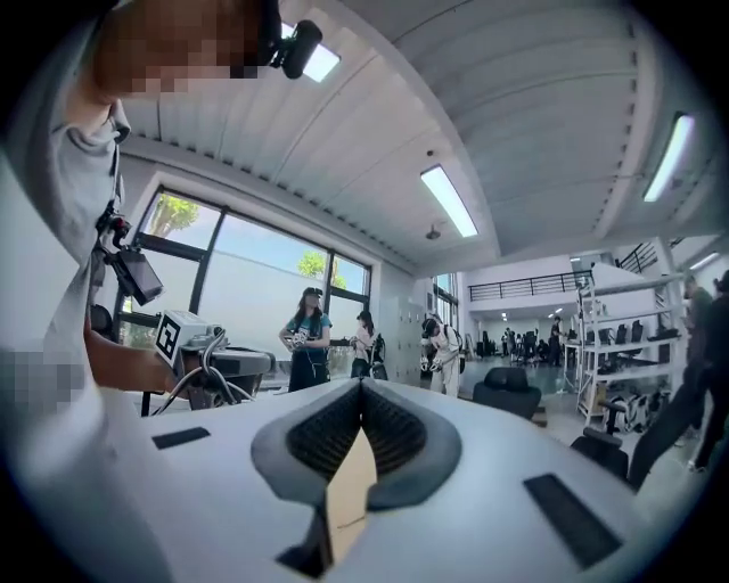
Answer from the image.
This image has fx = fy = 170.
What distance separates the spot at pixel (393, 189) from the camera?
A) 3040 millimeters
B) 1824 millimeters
B)
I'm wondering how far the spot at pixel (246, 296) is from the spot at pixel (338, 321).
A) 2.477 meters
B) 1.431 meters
B)
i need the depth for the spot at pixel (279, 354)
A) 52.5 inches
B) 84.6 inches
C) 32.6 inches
B)
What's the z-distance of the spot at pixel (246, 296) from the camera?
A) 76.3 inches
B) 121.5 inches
A)
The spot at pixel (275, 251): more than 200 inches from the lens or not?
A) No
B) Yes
A)
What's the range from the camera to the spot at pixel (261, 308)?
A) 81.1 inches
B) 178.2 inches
A)
